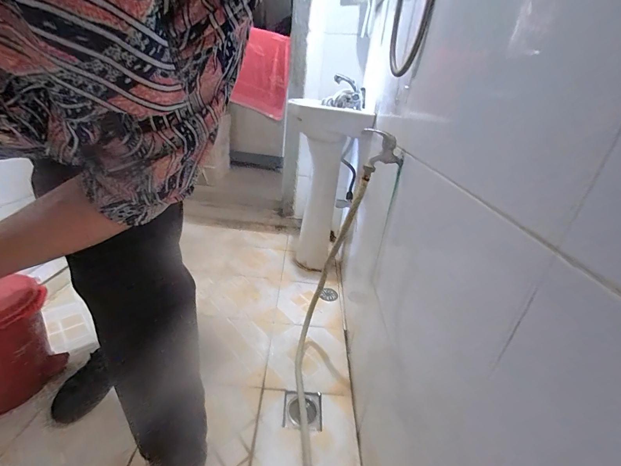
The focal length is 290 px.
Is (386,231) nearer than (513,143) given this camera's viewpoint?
No

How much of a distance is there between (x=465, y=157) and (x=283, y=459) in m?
0.728

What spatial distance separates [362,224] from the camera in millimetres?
1021

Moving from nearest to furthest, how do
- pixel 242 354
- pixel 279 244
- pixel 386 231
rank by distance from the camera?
pixel 386 231, pixel 242 354, pixel 279 244

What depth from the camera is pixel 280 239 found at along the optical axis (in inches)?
58.88

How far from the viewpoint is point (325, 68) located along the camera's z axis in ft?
3.888

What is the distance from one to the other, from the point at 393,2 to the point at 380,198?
52.9cm

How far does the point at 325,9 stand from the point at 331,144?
20.31 inches

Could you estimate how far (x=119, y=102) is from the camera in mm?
148

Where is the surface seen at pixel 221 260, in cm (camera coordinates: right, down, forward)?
(-38.4, 11.8, 125.9)

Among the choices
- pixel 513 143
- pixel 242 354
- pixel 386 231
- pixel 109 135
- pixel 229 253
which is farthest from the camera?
pixel 229 253

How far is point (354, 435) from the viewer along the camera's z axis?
0.750 metres

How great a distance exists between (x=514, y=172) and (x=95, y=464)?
95.8cm

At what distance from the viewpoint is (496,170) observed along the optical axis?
30.7cm

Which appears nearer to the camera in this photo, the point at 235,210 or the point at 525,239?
the point at 525,239

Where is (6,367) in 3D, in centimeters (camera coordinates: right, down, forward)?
(-62.8, 27.8, 60.5)

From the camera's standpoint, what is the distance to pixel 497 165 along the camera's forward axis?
30.4 centimetres

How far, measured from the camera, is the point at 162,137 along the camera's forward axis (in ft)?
0.742

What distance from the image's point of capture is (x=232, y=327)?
976 mm

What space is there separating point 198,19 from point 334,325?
103.3 cm

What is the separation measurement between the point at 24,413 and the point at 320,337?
2.493 ft

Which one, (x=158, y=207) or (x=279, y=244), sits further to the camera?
(x=279, y=244)

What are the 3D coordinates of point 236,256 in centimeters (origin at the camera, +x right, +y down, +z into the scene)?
(-33.4, 10.7, 132.0)
